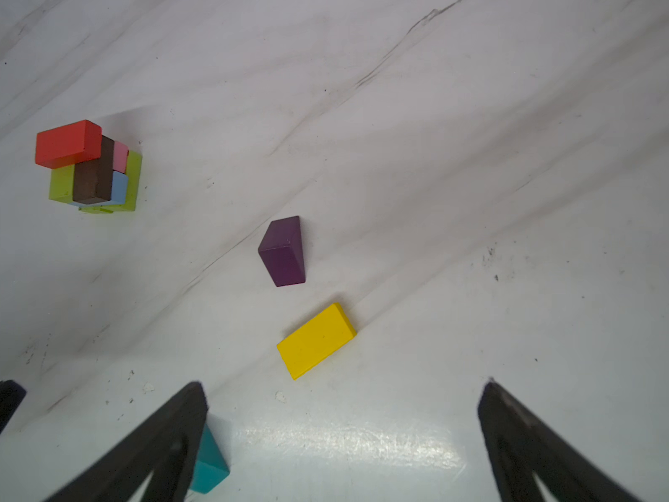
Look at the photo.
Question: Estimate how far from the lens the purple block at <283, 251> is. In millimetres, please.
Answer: About 233 mm.

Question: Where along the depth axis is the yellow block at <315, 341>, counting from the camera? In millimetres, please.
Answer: About 231 mm.

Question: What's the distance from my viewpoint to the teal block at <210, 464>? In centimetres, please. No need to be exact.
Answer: About 24 cm.

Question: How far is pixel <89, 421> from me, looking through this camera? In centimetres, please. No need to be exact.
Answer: About 30 cm.

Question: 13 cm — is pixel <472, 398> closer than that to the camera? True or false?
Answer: False.

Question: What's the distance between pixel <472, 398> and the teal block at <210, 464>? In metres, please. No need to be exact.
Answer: About 0.22 m.

